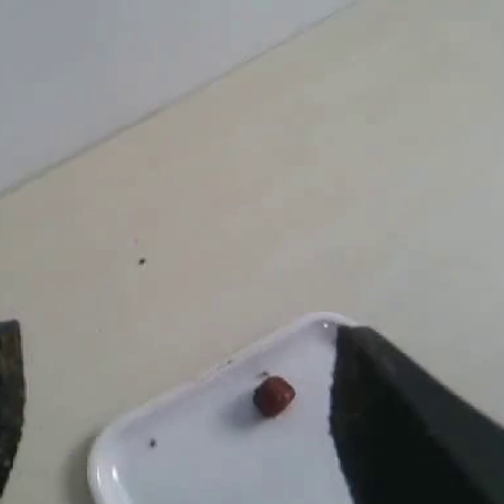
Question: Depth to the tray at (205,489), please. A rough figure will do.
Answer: 37 centimetres

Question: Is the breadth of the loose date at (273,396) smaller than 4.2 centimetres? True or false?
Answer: True

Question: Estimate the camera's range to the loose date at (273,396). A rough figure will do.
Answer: 38 centimetres

